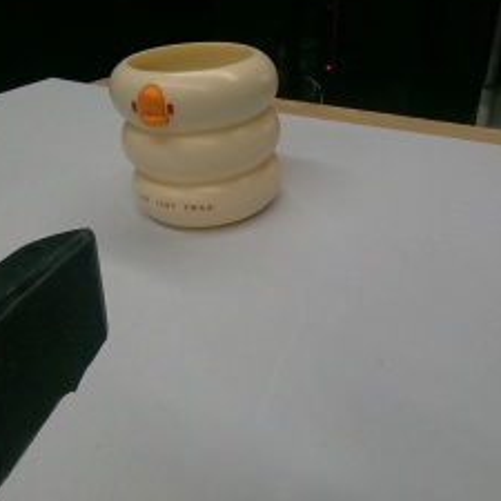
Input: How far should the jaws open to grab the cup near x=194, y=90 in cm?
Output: about 9.7 cm
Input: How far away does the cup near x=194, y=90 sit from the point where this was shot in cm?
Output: about 26.1 cm
